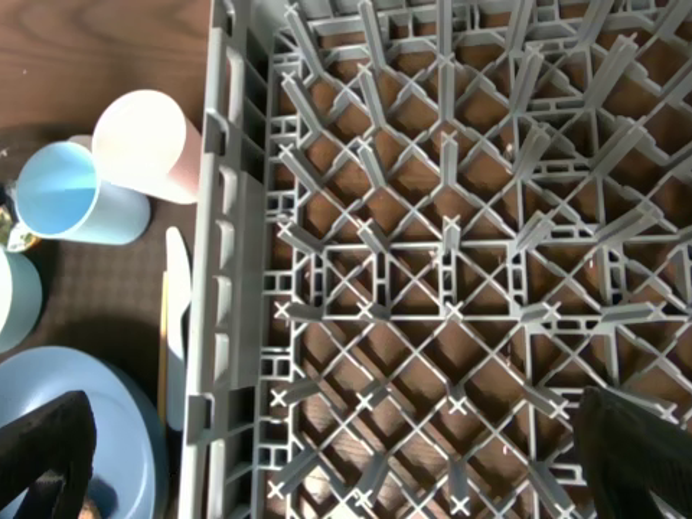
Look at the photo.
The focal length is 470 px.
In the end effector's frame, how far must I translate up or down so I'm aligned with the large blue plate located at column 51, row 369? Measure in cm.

Down by 17.9 cm.

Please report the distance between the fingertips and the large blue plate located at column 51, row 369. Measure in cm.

38.8 cm.

